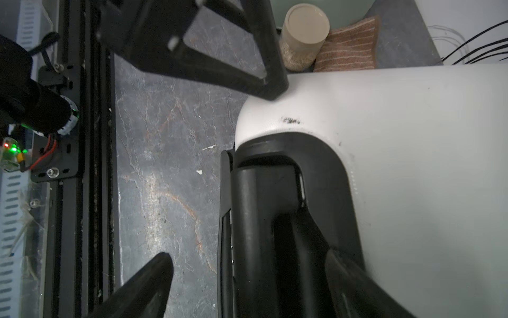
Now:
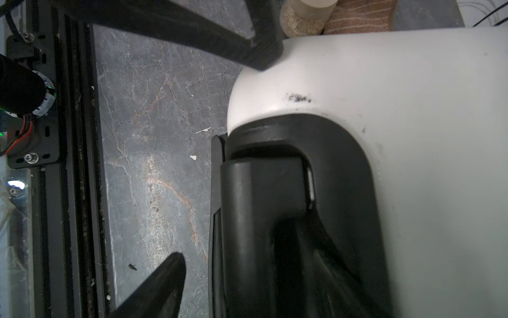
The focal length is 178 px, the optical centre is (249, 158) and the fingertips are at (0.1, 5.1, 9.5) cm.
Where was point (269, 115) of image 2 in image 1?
[269, 133]
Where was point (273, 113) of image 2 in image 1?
[271, 131]
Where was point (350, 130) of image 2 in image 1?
[330, 144]
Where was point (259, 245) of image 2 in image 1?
[262, 233]
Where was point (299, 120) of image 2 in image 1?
[291, 136]
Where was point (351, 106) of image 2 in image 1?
[331, 126]
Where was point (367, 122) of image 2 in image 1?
[342, 138]
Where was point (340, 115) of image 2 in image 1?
[322, 133]
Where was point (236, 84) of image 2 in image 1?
[243, 109]
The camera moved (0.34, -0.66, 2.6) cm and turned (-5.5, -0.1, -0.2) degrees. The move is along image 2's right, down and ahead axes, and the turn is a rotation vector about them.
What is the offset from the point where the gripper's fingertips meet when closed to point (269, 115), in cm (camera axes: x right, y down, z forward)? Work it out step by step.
In image 1: (269, 133)
Lens distortion: small
With the camera's turn undone = (269, 133) rotated by (5.5, 0.1, 0.2) degrees = (270, 115)
Parallax in x = 270 - 269 = 1 px, too small to triangulate
Estimated depth ≈ 8.1 cm
Right of the camera ≈ 0.9 cm
Down from the camera ≈ -1.8 cm
Offset = (right, down, depth) - fingertips = (0.9, -1.8, 8.1) - (0.1, 5.1, 9.5) = (0.8, -6.9, -1.4) cm
Is that point where the fingertips would close? no
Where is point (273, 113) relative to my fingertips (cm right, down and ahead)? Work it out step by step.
In image 1: (271, 131)
Lens distortion: small
With the camera's turn undone = (271, 131) rotated by (5.5, 0.1, 0.2) degrees = (272, 113)
Parallax in x = 272 - 273 = -1 px, too small to triangulate
Estimated depth ≈ 8.1 cm
Right of the camera = (x - centre x) · depth / focal length = (273 - 249) · 8.1 / 178 = 1.1 cm
Down from the camera = (y - centre y) · depth / focal length = (113 - 158) · 8.1 / 178 = -2.0 cm
Offset = (right, down, depth) - fingertips = (1.1, -2.0, 8.1) - (0.1, 5.1, 9.5) = (1.0, -7.1, -1.4) cm
Is that point where the fingertips would close? no
